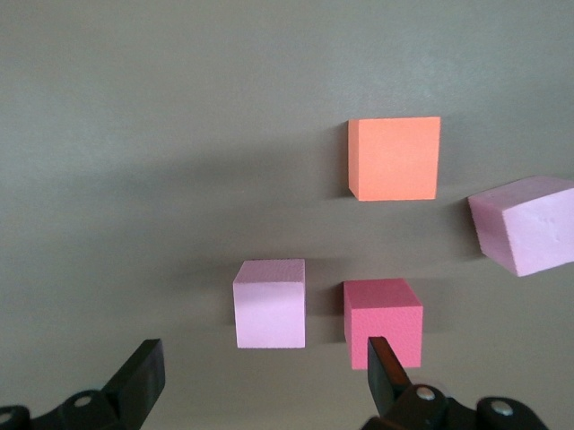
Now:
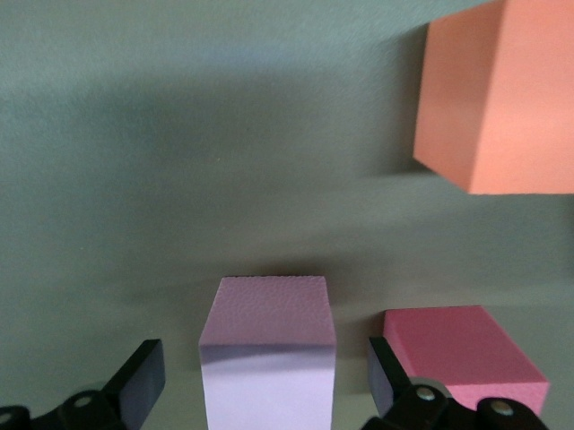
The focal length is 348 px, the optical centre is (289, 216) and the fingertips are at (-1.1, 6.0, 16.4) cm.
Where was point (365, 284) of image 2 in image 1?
[330, 265]
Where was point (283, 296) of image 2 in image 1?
[279, 266]
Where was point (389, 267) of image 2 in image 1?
[343, 254]
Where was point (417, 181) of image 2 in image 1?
[352, 200]
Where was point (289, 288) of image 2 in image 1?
[283, 264]
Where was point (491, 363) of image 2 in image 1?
[395, 300]
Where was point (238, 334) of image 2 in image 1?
[253, 279]
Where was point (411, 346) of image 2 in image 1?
[353, 295]
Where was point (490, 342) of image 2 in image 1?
[399, 292]
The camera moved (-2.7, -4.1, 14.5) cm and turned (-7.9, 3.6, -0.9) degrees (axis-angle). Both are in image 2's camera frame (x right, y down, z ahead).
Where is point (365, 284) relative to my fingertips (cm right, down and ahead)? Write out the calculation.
Match in image 1: (330, 265)
Lens distortion: small
With the camera's turn undone = (330, 265) rotated by (7.9, -3.6, 0.9) degrees = (307, 217)
Shift in y = 217 - 284 = -67 px
Pixels from centre = 217 - 216 = 1 px
Depth = (focal length * move down - pixels from centre * move ahead) / shift = (348 * (-4.1) - 1 * 14.5) / (-67) = (-1426.8 - 14.5) / (-67) = -1441.3 / (-67) = 21.5 cm
Right of the camera = (x - centre x) * depth / focal length = (365 - 289) * 21.5 / 348 = 4.7 cm
Down from the camera = (y - centre y) * depth / focal length = (284 - 216) * 21.5 / 348 = 4.2 cm
From the fingertips = (right, down, depth) - fingertips = (4.7, 4.2, 21.5) - (-1.1, 6.0, 16.4) = (5.8, -1.8, 5.1) cm
Is that point where the fingertips would close? no
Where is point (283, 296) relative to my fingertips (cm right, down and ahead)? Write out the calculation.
Match in image 1: (279, 266)
Lens distortion: small
With the camera's turn undone = (279, 266) rotated by (7.9, -3.6, 0.9) degrees = (257, 217)
Shift in y = 217 - 296 = -79 px
Pixels from centre = 217 - 216 = 1 px
Depth = (focal length * move down - pixels from centre * move ahead) / shift = (348 * (-4.1) - 1 * 14.5) / (-79) = (-1426.8 - 14.5) / (-79) = -1441.3 / (-79) = 18.2 cm
Right of the camera = (x - centre x) * depth / focal length = (283 - 289) * 18.2 / 348 = -0.3 cm
Down from the camera = (y - centre y) * depth / focal length = (296 - 216) * 18.2 / 348 = 4.2 cm
From the fingertips = (right, down, depth) - fingertips = (-0.3, 4.2, 18.2) - (-1.1, 6.0, 16.4) = (0.8, -1.8, 1.8) cm
Is that point where the fingertips would close? no
